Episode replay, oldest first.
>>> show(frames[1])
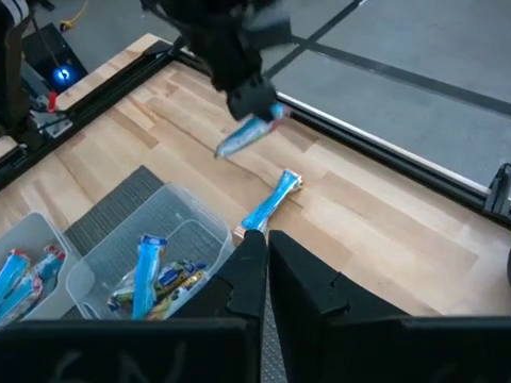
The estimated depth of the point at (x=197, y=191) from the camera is 22.7 in.
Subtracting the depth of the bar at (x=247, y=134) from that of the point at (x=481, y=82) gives 48.9 in.
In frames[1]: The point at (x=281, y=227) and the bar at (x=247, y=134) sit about 5.5 in from each other.
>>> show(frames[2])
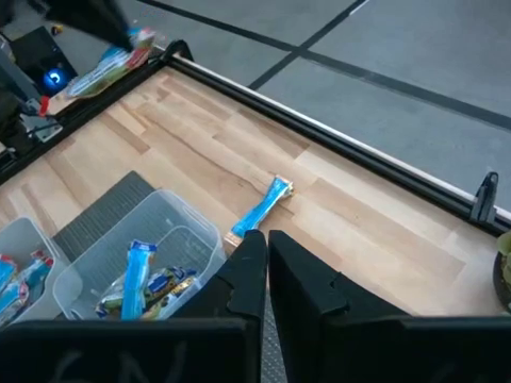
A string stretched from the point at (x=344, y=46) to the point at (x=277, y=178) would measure 75.8 in.
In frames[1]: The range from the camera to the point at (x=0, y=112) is 24.1 in.
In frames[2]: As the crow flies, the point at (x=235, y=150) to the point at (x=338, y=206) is 8.3 in.
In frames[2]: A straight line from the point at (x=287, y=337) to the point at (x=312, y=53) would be 91.0 in long.
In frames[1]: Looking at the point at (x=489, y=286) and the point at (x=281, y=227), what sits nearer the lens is the point at (x=489, y=286).
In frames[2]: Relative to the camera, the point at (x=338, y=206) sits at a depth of 20.0 in.
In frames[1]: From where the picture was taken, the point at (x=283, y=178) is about 20.7 in away.
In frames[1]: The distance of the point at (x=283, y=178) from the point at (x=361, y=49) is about 71.8 in.
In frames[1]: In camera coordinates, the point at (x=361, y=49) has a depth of 80.7 in.
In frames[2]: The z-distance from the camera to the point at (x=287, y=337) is 3.4 in.
